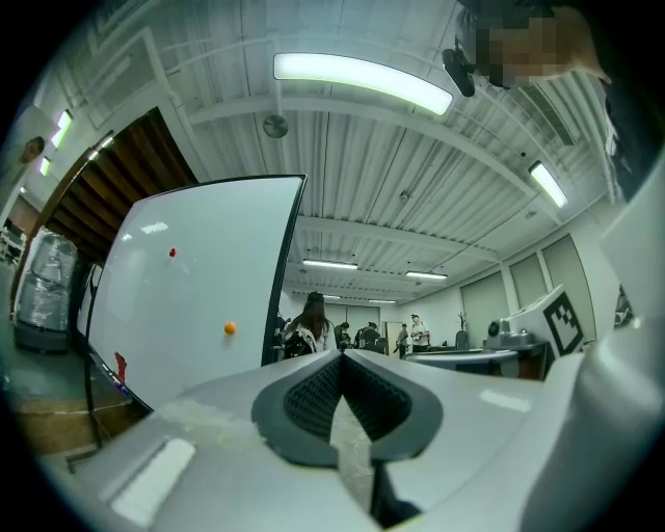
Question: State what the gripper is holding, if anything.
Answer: Nothing; it looks empty.

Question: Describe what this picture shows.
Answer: A fisheye view over a dark gripper shows a large indoor room with a whiteboard on the left, several people in the background, and long lights on a white ribbed ceiling.

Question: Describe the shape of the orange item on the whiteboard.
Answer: The orange item looks round.

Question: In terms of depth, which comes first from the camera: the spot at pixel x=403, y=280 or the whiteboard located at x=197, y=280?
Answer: The whiteboard located at x=197, y=280

